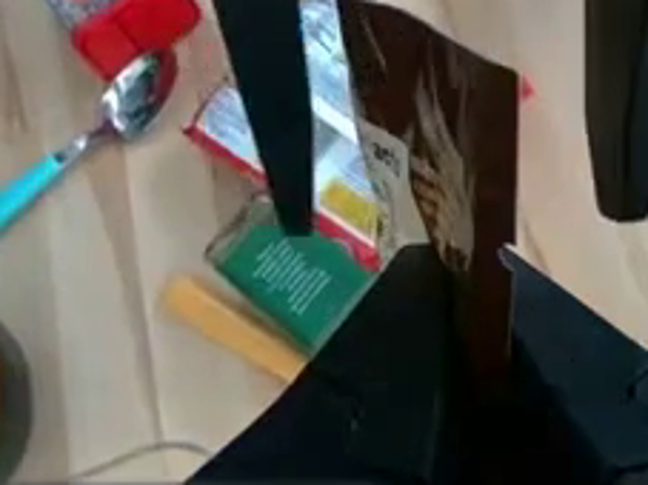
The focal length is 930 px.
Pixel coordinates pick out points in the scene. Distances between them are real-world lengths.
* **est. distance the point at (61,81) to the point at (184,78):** 2.9 inches
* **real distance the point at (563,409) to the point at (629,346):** 0.5 inches
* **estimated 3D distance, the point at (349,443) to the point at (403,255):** 1.5 inches
